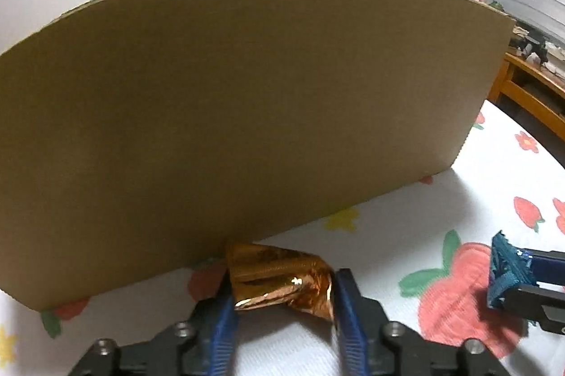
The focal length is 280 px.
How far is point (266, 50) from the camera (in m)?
0.065
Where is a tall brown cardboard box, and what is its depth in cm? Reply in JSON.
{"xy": [220, 123], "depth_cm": 7.8}
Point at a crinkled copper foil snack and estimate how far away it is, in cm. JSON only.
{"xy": [280, 282], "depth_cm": 11.0}
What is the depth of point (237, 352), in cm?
10.7
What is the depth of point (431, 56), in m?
0.089
